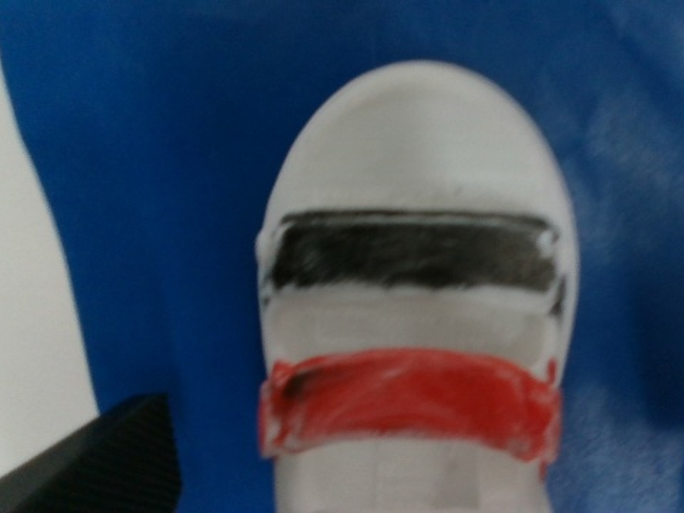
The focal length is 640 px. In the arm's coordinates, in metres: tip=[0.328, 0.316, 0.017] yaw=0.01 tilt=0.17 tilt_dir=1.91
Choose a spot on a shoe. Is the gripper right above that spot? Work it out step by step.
Shoe: pixel (415, 328)
Where the gripper would land: (458, 427)
Error right in the image ~ -0.008 m
Error up in the image ~ 0.022 m
Image right, in the arm's axes = (cos(yaw), sin(yaw)) = (cos(0.01), sin(0.01)) = (1.000, 0.010)
Image up, in the arm's axes = (-sin(yaw), cos(yaw)) = (-0.010, 1.000)
Move = error right * image right + error up * image up = -0.008 * (1.000, 0.010) + 0.022 * (-0.010, 1.000) = (-0.008, 0.022) m
New position = tip + move = (0.328, 0.316) + (-0.008, 0.022) = (0.320, 0.338) m
Distance to move = sqrt((-0.008)**2 + 0.022**2) = 0.023 m
Lined up (within 0.02 m)? 0.023 >= 0.02, so no
